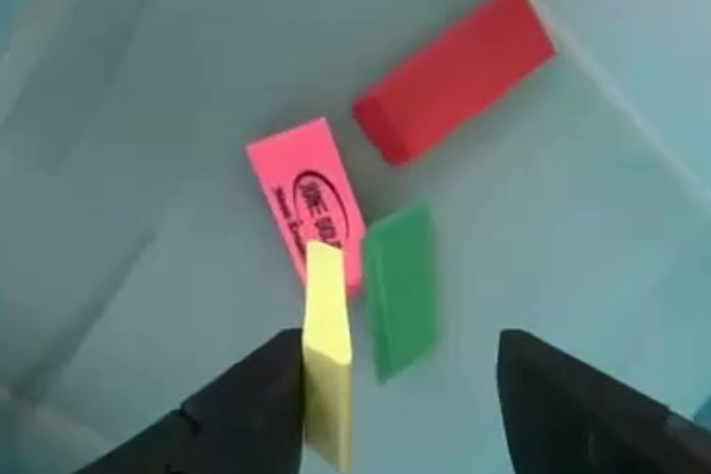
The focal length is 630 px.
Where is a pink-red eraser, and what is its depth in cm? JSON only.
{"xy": [492, 49], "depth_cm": 15.3}
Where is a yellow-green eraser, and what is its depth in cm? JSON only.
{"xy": [337, 366], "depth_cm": 9.7}
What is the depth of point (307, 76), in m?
0.161
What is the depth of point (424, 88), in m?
0.153
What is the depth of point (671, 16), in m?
0.174
